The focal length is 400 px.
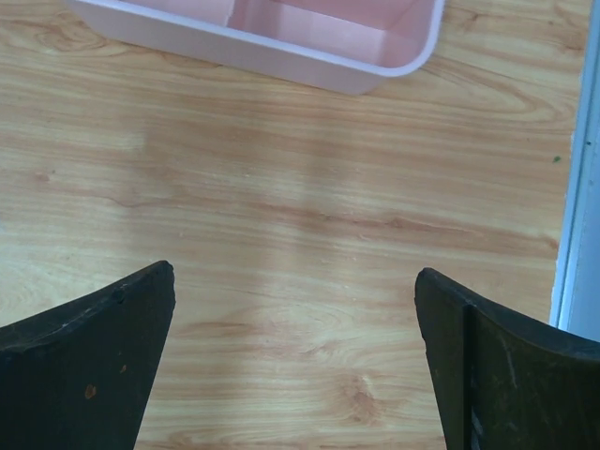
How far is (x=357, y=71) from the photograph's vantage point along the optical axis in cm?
23.2

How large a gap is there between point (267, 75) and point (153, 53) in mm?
84

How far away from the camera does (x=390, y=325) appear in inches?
12.66

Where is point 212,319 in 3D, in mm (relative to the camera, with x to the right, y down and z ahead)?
(-66, 71, 306)

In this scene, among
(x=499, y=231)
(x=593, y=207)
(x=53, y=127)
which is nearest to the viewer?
(x=53, y=127)

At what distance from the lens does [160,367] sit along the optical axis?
0.997ft

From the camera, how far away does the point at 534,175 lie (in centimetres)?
32.9

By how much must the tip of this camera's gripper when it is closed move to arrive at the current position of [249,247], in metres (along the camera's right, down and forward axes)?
(-0.036, 0.000, 0.157)

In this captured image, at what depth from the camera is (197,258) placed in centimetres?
30.3

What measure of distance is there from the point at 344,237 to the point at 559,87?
0.221 m

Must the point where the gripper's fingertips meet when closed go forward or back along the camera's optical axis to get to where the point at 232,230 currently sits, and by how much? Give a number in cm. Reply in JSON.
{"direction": "forward", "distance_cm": 15.5}

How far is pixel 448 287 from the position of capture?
0.112 meters

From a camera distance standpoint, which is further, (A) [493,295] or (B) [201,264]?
(A) [493,295]

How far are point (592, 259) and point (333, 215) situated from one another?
0.814 feet

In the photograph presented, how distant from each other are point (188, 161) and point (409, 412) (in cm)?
26.6

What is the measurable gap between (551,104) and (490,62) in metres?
0.064

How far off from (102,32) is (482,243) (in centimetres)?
32.5

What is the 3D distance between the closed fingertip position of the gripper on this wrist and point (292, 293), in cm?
16.6

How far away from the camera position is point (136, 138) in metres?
0.294

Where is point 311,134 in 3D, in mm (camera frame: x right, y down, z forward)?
(9, -69, 307)

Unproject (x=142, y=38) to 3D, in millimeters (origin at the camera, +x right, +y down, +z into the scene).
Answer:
(-102, -121, 262)

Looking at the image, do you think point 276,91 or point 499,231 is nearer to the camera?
point 276,91

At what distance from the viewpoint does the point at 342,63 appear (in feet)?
0.736

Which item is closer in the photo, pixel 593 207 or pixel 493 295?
pixel 493 295

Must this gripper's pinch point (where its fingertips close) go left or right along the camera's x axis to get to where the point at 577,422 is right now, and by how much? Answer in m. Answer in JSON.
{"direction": "right", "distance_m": 0.043}

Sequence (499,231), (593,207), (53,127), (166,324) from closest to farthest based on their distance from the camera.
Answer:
(166,324), (53,127), (499,231), (593,207)

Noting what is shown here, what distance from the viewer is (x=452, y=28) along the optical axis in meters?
0.315
